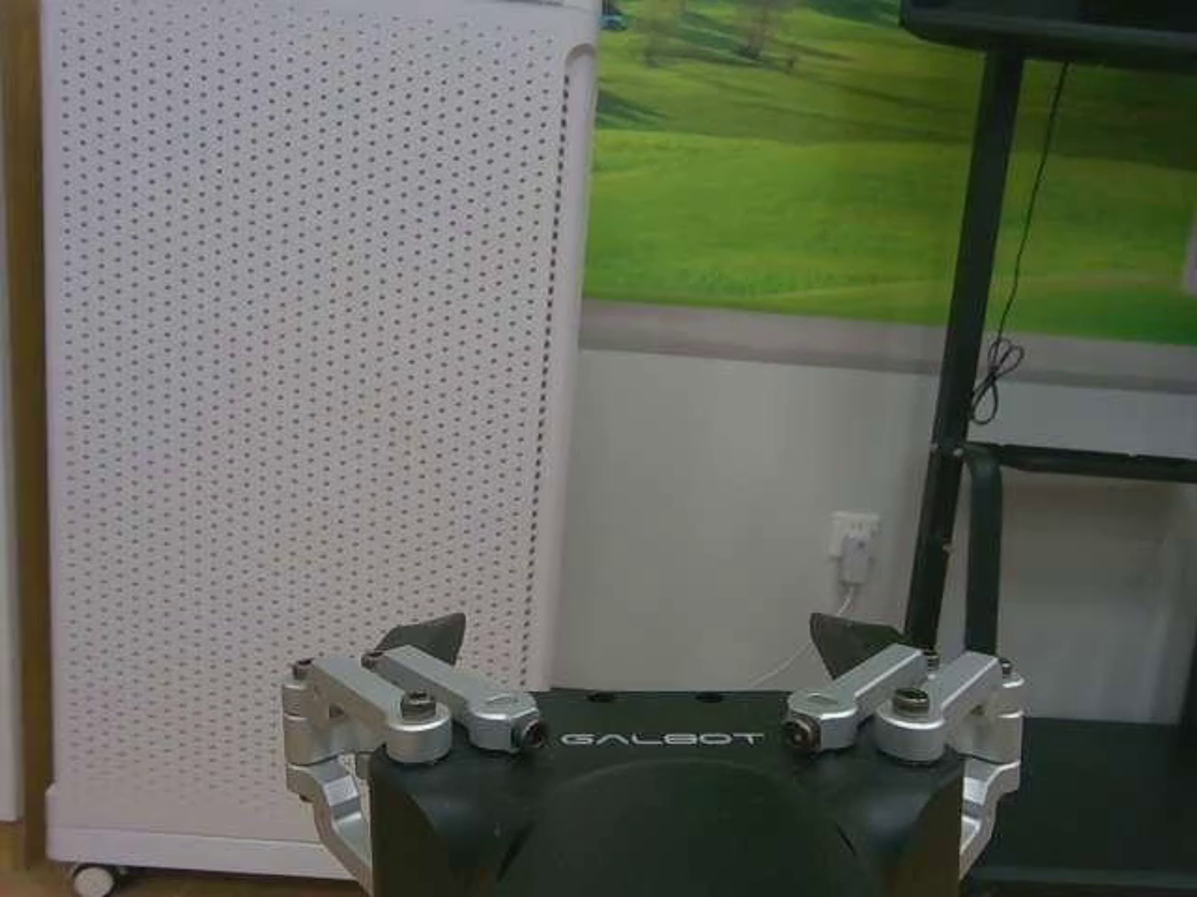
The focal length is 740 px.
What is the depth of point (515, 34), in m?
0.723
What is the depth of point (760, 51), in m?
1.220
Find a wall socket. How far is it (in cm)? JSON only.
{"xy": [863, 524], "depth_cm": 132.6}
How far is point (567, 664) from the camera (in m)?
1.371
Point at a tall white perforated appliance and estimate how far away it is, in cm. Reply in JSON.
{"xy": [318, 200], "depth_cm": 74.3}
